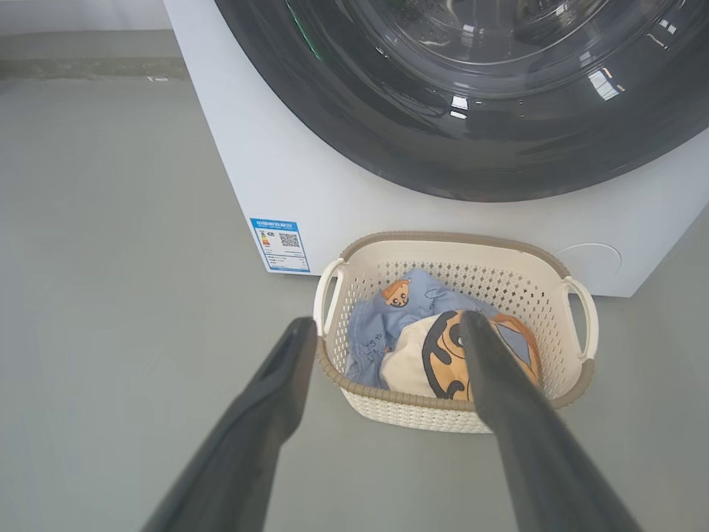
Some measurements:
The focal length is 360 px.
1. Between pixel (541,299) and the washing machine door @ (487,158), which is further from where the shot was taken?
pixel (541,299)
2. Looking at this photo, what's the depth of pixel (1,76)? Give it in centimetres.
122.2cm
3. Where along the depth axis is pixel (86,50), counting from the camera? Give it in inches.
44.9in
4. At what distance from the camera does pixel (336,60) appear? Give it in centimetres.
31.9cm
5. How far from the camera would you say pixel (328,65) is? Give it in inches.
12.6in
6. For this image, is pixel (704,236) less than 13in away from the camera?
no
